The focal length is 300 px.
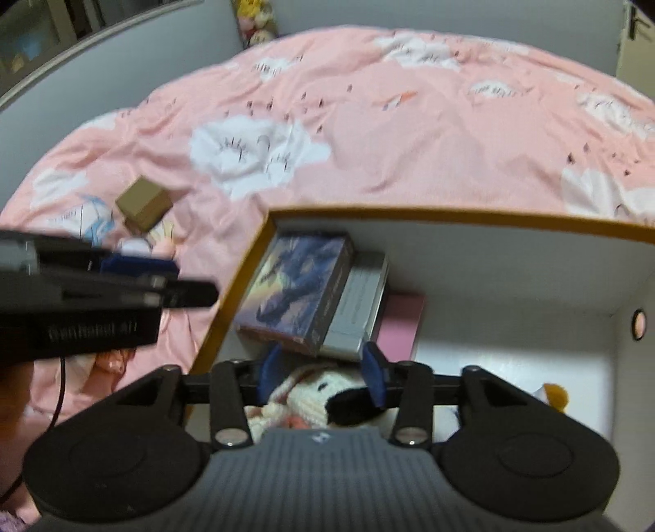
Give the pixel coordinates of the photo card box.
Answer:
(295, 291)

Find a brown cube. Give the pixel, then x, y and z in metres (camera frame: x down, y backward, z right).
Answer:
[143, 203], at (-0.101, -0.363, -0.244)

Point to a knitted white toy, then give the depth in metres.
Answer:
(311, 399), 0.198 metres

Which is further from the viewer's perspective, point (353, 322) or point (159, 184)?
point (159, 184)

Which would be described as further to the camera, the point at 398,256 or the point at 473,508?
the point at 398,256

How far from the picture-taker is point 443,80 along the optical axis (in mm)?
531

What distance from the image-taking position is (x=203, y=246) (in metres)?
0.340

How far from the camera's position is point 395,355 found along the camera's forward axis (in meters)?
0.229

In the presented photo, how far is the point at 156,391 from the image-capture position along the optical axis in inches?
3.02

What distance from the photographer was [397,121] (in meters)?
0.367

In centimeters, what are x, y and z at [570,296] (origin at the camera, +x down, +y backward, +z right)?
(1.6, -18.7, 19.9)

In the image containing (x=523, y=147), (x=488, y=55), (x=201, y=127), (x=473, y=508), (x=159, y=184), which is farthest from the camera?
(x=488, y=55)

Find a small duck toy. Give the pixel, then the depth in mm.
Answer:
[553, 395], 137 mm

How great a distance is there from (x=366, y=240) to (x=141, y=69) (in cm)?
175.0

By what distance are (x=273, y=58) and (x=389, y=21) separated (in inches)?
54.99

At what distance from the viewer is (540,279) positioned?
0.186 m

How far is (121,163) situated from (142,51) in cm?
135.5

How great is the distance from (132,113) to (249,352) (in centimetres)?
72.2

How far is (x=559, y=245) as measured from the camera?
15.3 cm

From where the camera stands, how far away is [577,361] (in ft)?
0.594

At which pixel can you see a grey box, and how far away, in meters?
(360, 303), 0.211 meters

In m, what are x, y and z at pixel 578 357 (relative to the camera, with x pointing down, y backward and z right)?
(0.067, -0.183, 0.212)
